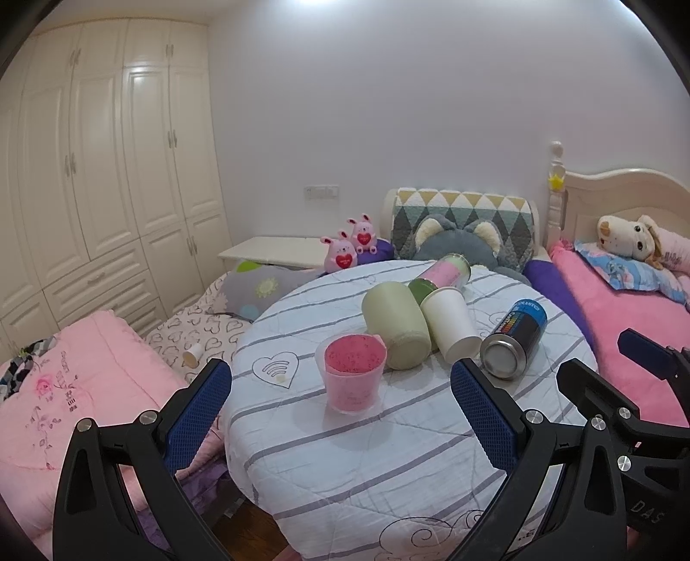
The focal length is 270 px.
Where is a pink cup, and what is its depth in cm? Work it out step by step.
Position in the image: (350, 363)
Opposite edges: (323, 381), (384, 363)
Size in pixels = sqrt((384 - 323)**2 + (381 - 363)**2) = 64 px
Real size ~ 6.2 cm
Distance from the camera = focal length * real size / size in pixels = 270 * 6.2 / 64 = 26.2 cm
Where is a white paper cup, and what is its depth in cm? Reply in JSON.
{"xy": [446, 312], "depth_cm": 32.1}
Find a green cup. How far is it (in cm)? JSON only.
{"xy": [393, 316], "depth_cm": 31.9}
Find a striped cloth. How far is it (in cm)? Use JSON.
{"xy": [350, 487], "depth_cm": 18.2}
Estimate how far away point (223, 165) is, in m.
1.801
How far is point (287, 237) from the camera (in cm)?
179.5
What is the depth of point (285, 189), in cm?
165.8
